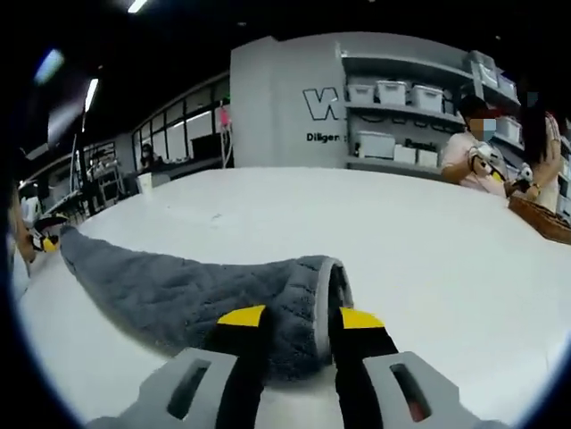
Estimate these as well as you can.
Q1. The spot at 432,198 — depth? In cm, please.
A1. Roughly 41cm.

Q2. What distance is there between the spot at 432,198 and the spot at 322,104? In cm, please.
A2. Roughly 228cm.

Q3. From the camera's point of view, is the spot at 218,306 more than 9cm away?
A3. Yes.

Q4. How far from the camera would you say the spot at 322,104 is? In cm, please.
A4. Roughly 213cm.

